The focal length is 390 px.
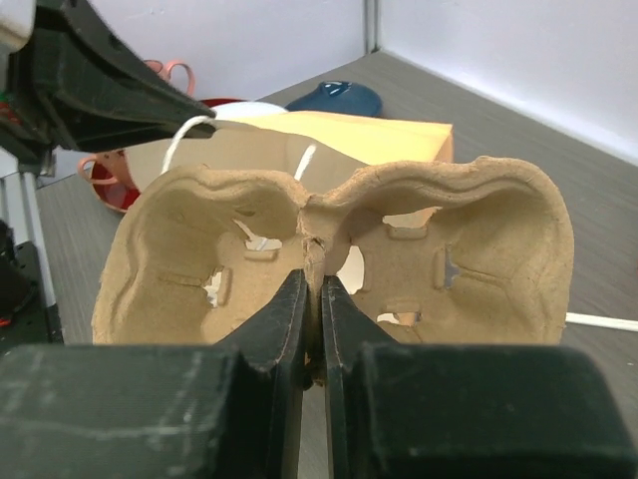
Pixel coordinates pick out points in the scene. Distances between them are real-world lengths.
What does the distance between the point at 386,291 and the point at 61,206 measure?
1.941 feet

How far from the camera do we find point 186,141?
0.259 metres

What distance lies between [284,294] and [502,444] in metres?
0.092

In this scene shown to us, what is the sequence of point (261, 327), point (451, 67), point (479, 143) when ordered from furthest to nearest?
point (451, 67) > point (479, 143) > point (261, 327)

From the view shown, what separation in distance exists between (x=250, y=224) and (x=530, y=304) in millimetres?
117

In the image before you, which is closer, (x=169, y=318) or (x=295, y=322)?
(x=295, y=322)

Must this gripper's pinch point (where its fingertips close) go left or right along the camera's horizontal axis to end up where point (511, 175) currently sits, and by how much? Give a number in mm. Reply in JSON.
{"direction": "right", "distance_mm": 71}

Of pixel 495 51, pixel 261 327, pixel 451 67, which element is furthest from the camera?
pixel 451 67

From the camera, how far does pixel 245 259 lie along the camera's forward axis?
0.596 feet

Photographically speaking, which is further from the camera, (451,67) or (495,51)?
(451,67)

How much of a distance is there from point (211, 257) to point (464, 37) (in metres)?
0.690

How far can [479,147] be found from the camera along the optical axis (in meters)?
0.569

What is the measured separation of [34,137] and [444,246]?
0.187m

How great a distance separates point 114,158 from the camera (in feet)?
1.737

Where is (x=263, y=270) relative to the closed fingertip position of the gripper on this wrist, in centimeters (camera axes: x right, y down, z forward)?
(-2.3, -0.3, 2.9)

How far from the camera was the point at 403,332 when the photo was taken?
17.1 cm

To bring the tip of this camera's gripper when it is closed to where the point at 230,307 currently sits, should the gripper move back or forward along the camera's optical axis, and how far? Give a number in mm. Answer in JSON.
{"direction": "forward", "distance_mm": 36}

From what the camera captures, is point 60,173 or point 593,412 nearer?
point 593,412

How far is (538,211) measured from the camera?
5.68 inches

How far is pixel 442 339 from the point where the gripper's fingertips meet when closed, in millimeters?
64

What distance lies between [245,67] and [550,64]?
531 millimetres

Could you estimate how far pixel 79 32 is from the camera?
0.160m

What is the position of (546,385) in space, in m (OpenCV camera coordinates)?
(0.019, 0.012, 0.032)

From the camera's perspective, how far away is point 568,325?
369 millimetres

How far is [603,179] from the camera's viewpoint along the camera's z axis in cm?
49.8

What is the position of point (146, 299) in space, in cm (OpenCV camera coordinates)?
(-7.8, 2.7, 17.3)

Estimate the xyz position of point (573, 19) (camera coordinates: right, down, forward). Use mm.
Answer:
(345, -299, 527)
